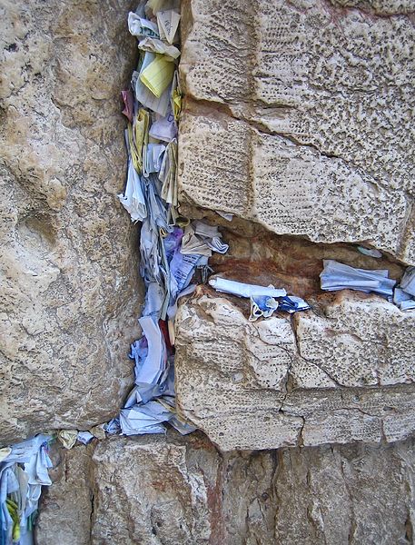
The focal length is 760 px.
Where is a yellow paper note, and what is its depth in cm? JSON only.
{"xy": [141, 136], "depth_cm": 73.4}
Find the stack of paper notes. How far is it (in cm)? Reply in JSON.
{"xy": [355, 279], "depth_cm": 74.4}
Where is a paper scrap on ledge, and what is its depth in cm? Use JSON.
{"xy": [244, 288], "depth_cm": 74.1}
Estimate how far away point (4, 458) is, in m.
0.745
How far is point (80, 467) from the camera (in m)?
0.781
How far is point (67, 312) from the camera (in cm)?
73.1
